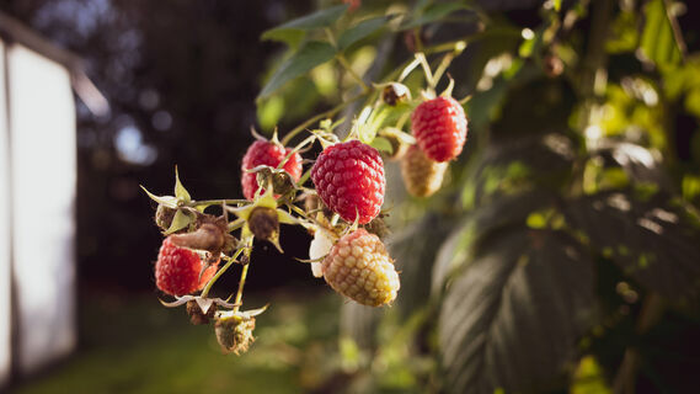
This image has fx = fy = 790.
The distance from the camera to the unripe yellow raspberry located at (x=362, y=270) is 18.7 centimetres.
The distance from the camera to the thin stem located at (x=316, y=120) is 22.0 centimetres.
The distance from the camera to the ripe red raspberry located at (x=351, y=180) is 19.2 centimetres.
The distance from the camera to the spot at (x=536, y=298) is 30.2 centimetres.
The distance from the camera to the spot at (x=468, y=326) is 31.2 centimetres.
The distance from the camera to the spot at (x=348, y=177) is 19.3 centimetres.
